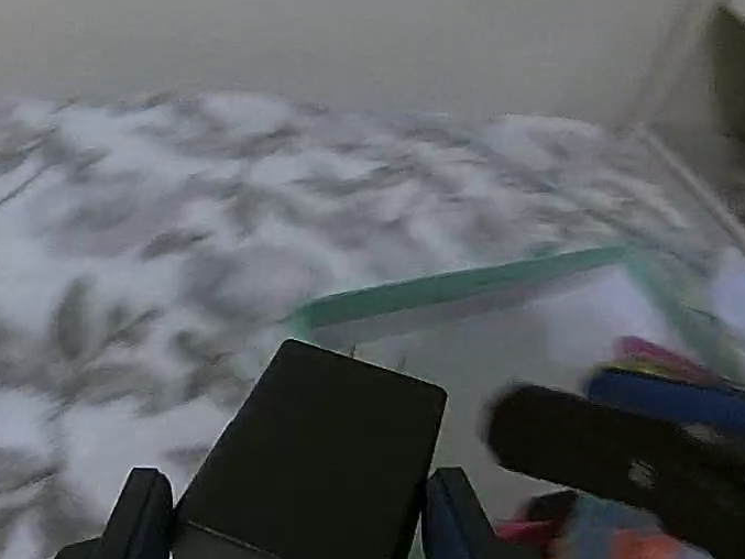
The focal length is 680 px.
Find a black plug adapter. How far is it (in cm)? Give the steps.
Pixel: (296, 517)
Edges: (208, 455), (416, 524)
Size in pixels = sqrt((416 - 208)^2 + (524 - 455)^2) = 219 px
Real size: about 3.8 cm
Distance = focal length * real size / size in pixels = 680 * 3.8 / 219 = 11.8 cm
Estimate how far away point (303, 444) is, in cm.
12.1
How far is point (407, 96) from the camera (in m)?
0.462
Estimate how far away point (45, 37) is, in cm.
33.2
